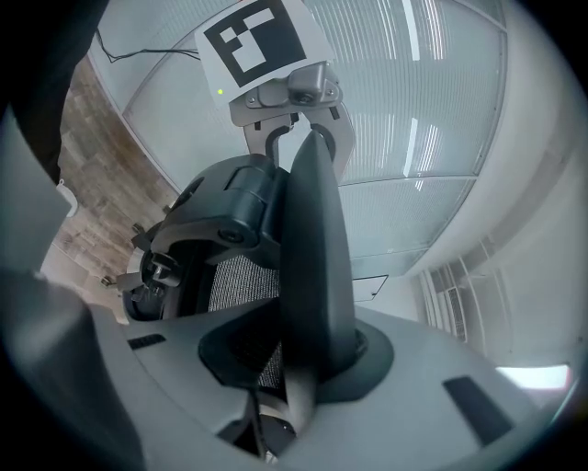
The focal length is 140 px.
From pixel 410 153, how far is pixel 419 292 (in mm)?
2988

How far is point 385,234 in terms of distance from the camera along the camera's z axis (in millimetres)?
1271

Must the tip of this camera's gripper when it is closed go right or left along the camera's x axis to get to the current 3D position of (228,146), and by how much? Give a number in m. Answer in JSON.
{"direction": "left", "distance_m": 0.396}

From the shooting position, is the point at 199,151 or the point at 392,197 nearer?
the point at 199,151

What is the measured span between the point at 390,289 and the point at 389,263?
3.550ft

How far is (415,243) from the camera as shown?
1370 mm

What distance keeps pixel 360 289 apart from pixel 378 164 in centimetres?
177.9

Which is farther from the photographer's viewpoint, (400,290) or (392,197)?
(400,290)

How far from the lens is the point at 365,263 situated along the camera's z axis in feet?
6.087

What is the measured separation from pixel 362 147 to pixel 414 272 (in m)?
2.816

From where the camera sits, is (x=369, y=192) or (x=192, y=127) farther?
(x=369, y=192)

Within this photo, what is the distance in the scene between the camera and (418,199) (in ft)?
2.856

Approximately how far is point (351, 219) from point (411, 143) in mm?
714

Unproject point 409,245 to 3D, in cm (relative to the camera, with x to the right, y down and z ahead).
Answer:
(136.3, 15.4, 140.7)

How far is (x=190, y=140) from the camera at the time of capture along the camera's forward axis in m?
0.645

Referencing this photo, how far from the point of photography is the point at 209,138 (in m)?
0.651

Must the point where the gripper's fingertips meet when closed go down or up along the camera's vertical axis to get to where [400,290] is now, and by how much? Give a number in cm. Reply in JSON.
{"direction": "down", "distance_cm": 114.5}

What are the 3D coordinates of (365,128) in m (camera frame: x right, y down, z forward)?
(0.348, -0.526, 0.564)

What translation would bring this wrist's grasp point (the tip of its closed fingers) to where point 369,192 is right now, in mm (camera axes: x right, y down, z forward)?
(522, -332, 785)

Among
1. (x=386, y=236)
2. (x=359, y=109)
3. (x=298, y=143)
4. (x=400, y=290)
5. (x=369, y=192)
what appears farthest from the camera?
(x=400, y=290)

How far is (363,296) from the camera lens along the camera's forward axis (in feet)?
7.303

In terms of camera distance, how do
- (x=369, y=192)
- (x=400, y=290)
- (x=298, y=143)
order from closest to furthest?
(x=298, y=143) < (x=369, y=192) < (x=400, y=290)

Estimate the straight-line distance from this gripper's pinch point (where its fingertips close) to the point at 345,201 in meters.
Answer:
0.994

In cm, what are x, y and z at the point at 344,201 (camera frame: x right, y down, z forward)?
(35.6, -23.0, 97.6)

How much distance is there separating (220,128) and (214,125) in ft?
0.137

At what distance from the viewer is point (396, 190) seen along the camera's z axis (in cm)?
84.6

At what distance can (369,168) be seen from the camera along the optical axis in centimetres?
74.9
